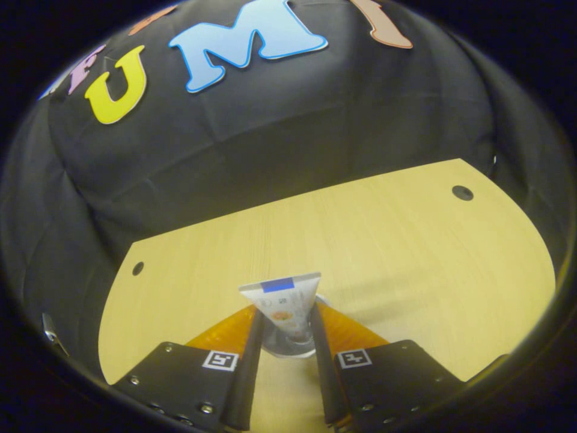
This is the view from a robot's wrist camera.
> Which one is deeper in the image, the spot at (280, 342) or the spot at (302, 214)?
the spot at (302, 214)
> Please determine how far apart the spot at (209, 305) and the toothpaste at (283, 310) are. A rough figure will do.
21 centimetres
> From the camera, how far is the toothpaste at (283, 310)? A rough figure will do.
11 centimetres
> Estimate the camera's range to the spot at (328, 322). A rough figure will do.
10 centimetres
